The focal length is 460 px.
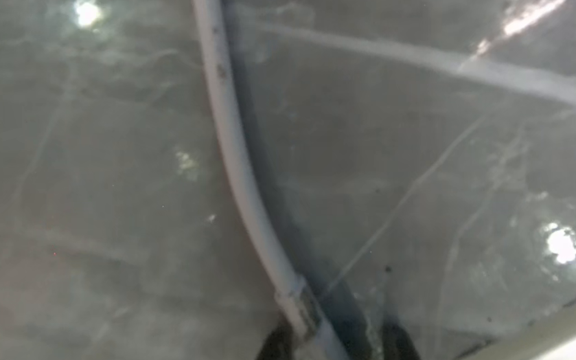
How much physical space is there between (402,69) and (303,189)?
28 mm

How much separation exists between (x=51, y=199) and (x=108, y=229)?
1.1 cm

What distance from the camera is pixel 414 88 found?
0.251 ft

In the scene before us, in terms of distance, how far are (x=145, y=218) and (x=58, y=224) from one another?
17 mm

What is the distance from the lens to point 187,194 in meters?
0.091

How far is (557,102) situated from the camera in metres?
0.075

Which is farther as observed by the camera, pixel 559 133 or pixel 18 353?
pixel 18 353

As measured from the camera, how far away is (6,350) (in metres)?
0.114

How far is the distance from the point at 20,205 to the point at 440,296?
83 millimetres

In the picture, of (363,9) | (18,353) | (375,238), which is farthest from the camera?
(18,353)

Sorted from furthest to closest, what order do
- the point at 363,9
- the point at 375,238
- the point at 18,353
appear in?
the point at 18,353 > the point at 375,238 > the point at 363,9

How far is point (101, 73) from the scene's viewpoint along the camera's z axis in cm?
8.2

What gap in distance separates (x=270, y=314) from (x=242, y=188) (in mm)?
28

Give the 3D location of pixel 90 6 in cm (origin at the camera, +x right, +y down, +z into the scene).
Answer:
(-3.2, -2.7, 7.6)

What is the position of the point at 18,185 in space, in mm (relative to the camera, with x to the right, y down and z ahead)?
(-50, 0, 94)

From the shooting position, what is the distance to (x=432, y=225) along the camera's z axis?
0.292 feet

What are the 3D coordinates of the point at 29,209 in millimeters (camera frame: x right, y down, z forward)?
(-48, 4, 96)

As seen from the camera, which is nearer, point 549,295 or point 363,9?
point 363,9

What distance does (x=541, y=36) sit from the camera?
0.229ft

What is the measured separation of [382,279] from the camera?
0.096m

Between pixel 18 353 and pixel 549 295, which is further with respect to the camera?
pixel 18 353

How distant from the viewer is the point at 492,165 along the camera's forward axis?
0.082m
